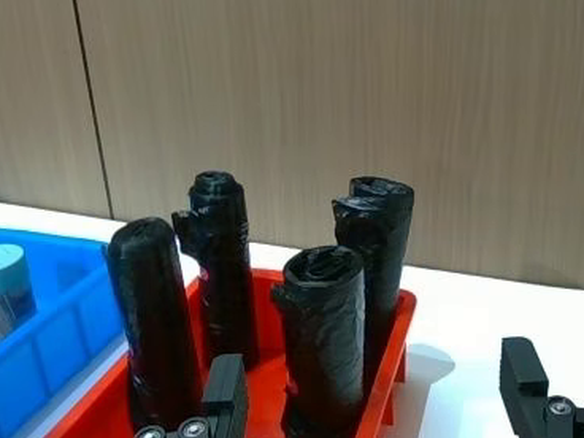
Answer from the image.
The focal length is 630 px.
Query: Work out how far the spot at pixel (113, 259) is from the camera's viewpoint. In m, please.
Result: 0.374
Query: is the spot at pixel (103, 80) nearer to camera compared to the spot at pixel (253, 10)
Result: no
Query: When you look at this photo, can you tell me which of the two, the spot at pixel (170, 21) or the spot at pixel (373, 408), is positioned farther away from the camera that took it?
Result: spot at pixel (170, 21)
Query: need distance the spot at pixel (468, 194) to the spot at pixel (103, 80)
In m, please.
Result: 0.415
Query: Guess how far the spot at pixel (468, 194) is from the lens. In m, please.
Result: 0.594
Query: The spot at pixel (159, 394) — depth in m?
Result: 0.405
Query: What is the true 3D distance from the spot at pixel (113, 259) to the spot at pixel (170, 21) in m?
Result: 0.351
